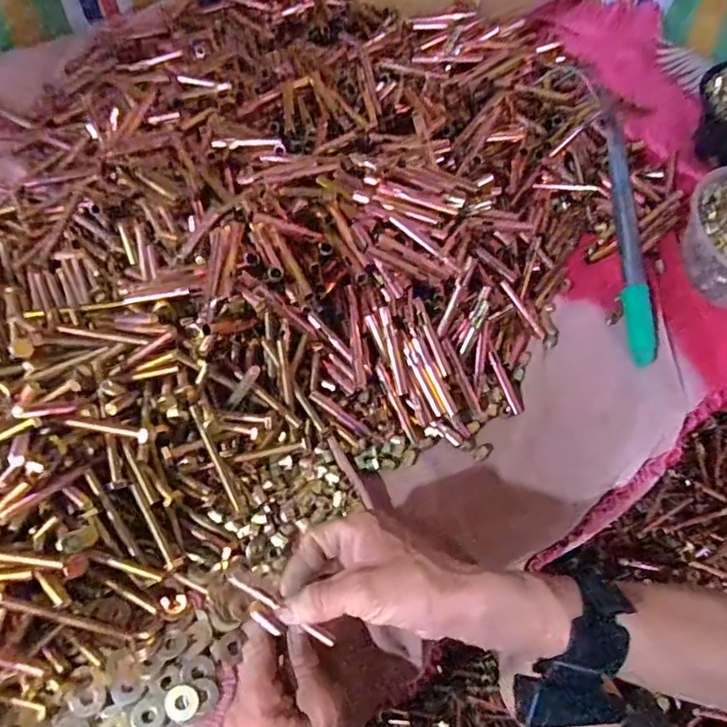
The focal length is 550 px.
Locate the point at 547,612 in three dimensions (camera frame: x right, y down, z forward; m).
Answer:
(0.117, 0.160, 0.331)

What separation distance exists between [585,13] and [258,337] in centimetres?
72.8

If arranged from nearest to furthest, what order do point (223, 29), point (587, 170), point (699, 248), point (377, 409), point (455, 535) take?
point (455, 535) < point (377, 409) < point (699, 248) < point (587, 170) < point (223, 29)

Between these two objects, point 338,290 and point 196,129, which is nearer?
point 338,290

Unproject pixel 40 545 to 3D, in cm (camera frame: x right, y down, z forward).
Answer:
(-23.8, 13.7, 40.8)

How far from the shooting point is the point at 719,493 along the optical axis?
0.855 meters

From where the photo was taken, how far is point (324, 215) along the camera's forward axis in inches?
21.83

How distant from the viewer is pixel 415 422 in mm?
537

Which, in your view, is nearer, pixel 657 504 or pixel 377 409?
pixel 377 409

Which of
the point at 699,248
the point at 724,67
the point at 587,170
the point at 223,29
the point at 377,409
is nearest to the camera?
the point at 377,409

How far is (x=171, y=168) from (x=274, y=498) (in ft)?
1.379

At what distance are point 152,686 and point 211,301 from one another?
316 mm

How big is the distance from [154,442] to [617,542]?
69.7 cm

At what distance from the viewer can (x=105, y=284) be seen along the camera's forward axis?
0.599m

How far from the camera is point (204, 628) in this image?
1.411 feet

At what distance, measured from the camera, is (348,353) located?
537mm

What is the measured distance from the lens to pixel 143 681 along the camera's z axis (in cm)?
40.9

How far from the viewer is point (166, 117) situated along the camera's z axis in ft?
2.415

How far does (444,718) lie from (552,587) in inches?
19.21

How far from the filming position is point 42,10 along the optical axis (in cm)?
89.5

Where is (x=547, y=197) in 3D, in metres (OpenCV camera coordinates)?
(0.228, -0.200, 0.695)

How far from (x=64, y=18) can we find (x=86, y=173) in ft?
1.175
